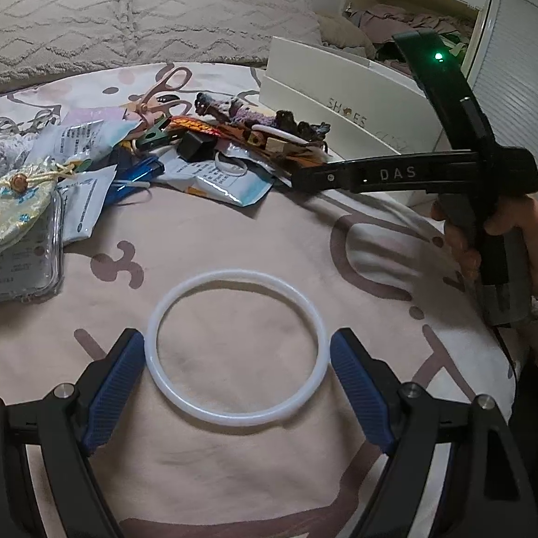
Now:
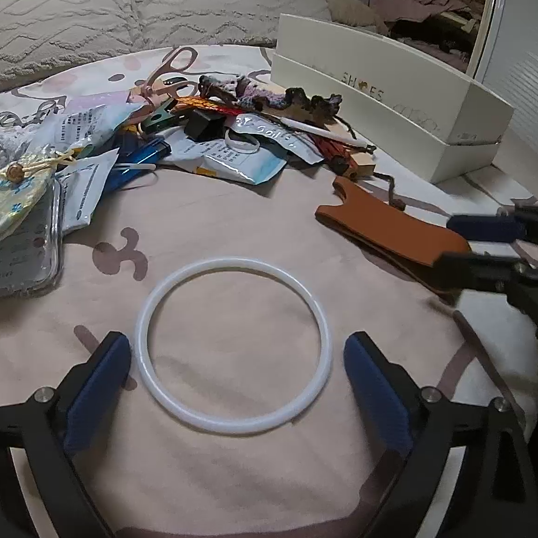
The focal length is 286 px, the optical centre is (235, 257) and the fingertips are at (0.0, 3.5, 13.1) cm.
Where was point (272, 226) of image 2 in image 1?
[259, 246]
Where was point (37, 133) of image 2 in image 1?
[36, 143]
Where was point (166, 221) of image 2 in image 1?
[160, 237]
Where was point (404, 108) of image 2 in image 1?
[386, 135]
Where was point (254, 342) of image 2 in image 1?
[246, 348]
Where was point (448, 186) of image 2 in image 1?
[422, 209]
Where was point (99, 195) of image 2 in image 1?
[99, 209]
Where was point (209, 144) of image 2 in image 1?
[200, 165]
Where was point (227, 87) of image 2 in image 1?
[222, 106]
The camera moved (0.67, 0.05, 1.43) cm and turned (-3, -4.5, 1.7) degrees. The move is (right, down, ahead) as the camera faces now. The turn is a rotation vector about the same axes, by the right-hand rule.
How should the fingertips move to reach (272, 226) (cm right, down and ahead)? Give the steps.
Same point in image 1: (259, 246)
Lens distortion: small
Corrected for the turn = (259, 246) rotated by (3, 4.5, -1.7) degrees = (281, 230)
Parallax in x = 281 - 272 = 9 px, too small to triangulate
Estimated depth ≈ 16.1 cm
Right of the camera = (x - centre x) * depth / focal length = (272 - 235) * 16.1 / 286 = 2.1 cm
Down from the camera = (y - centre y) * depth / focal length = (226 - 257) * 16.1 / 286 = -1.7 cm
Offset = (right, down, depth) - fingertips = (2.1, -1.7, 16.1) - (0.0, 3.5, 13.1) = (2.1, -5.2, 3.0) cm
Would closing now pinch that exact spot? no
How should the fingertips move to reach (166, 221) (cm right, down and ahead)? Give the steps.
Same point in image 1: (160, 237)
Lens distortion: small
Corrected for the turn = (160, 237) rotated by (3, 4.5, -1.7) degrees = (183, 224)
Parallax in x = 183 - 166 = 17 px
Pixels from centre = 183 - 235 = -52 px
Depth = (focal length * move right - pixels from centre * move ahead) / parallax = (286 * 0.67 - (-52) * 1.43) / 17 = (191.62 - (-74.36)) / 17 = 265.98 / 17 = 15.6 cm
Right of the camera = (x - centre x) * depth / focal length = (166 - 235) * 15.6 / 286 = -3.8 cm
Down from the camera = (y - centre y) * depth / focal length = (221 - 257) * 15.6 / 286 = -2.0 cm
Offset = (right, down, depth) - fingertips = (-3.8, -2.0, 15.6) - (0.0, 3.5, 13.1) = (-3.8, -5.5, 2.5) cm
Would closing now pinch that exact spot? no
